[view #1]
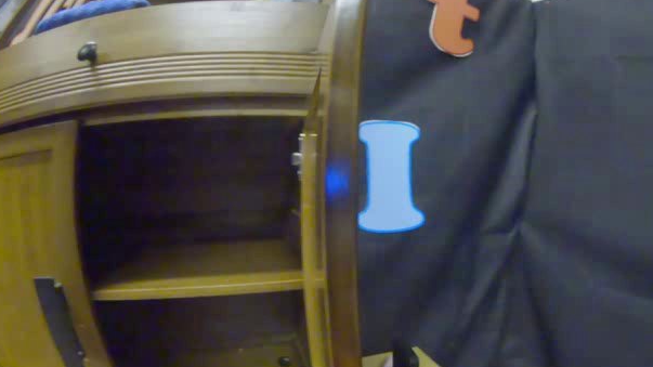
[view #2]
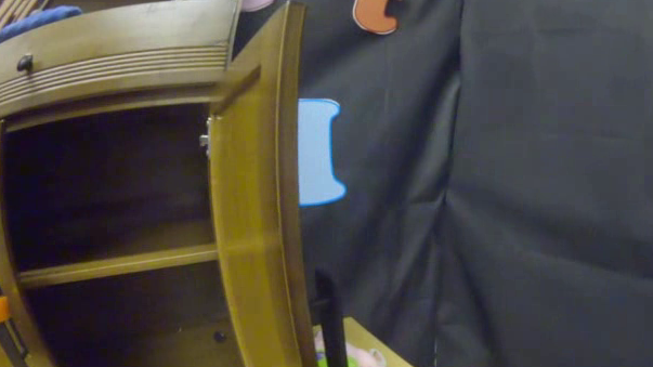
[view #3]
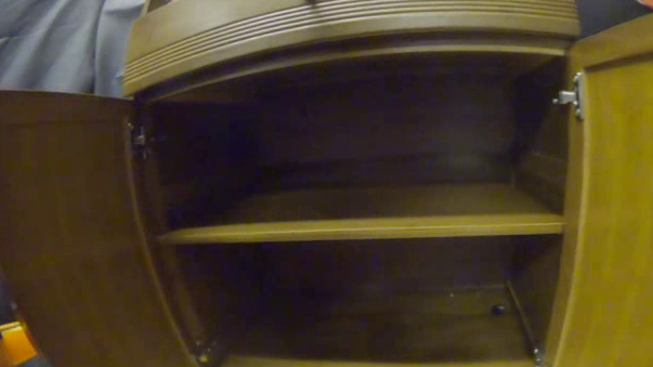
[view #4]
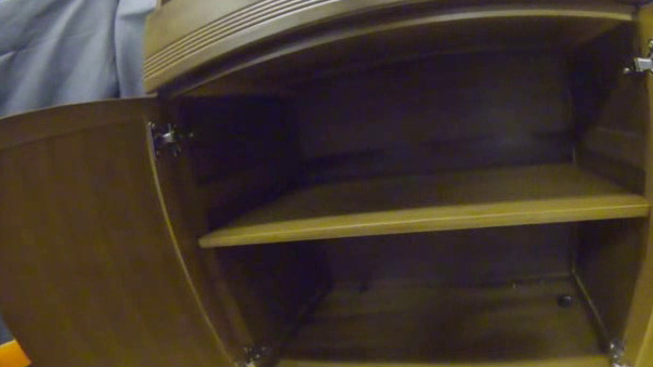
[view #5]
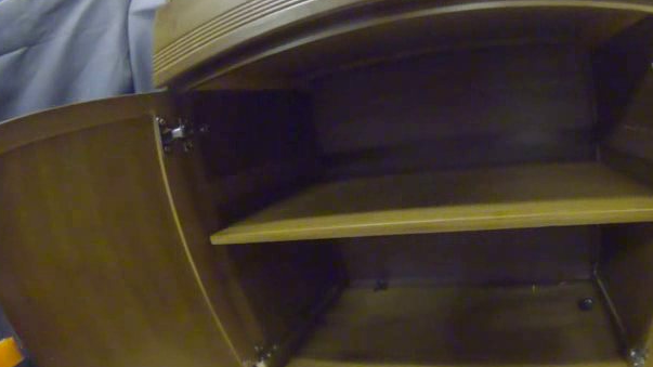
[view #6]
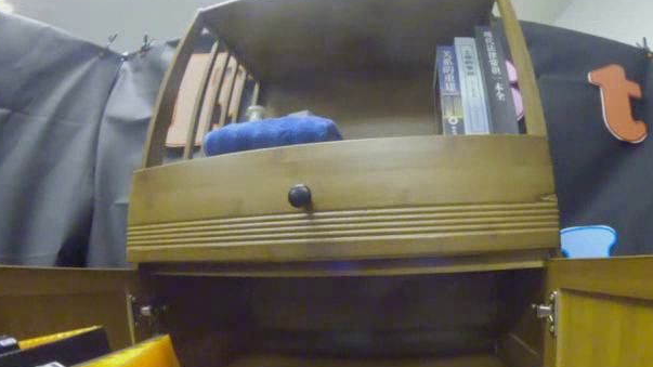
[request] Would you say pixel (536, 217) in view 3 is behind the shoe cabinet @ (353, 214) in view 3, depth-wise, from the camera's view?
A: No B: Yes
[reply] A
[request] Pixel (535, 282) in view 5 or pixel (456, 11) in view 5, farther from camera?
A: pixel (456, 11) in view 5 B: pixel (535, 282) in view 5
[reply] B
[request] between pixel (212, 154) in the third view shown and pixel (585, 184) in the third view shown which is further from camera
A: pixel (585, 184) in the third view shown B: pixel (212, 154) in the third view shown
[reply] B
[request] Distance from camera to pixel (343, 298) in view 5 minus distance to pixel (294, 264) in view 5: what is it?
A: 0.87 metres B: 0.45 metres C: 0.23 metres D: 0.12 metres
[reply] D
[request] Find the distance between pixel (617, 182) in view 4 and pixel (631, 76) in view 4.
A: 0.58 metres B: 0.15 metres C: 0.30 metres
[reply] B
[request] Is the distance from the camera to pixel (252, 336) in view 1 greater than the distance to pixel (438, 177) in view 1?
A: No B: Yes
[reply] A
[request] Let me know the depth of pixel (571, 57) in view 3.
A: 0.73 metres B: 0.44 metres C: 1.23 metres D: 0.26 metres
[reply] D
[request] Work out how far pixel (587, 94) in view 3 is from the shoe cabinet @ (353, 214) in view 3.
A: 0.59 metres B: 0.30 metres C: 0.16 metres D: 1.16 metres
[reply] B
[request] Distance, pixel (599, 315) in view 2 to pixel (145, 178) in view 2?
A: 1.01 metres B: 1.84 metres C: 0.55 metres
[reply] A
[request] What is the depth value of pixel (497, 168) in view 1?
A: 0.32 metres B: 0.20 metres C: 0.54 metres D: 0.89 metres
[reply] D
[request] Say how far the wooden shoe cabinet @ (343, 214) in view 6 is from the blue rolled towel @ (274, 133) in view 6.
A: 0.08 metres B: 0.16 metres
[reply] B
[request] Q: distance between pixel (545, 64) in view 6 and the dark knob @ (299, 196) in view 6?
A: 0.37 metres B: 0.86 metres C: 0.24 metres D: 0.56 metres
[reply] B
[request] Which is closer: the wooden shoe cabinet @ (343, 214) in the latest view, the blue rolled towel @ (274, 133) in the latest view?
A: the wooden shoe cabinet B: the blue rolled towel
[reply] A
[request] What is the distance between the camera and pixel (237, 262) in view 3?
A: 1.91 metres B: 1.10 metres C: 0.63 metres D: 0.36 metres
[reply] C
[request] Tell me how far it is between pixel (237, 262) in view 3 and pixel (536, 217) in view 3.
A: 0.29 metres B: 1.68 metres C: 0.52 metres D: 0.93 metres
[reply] C
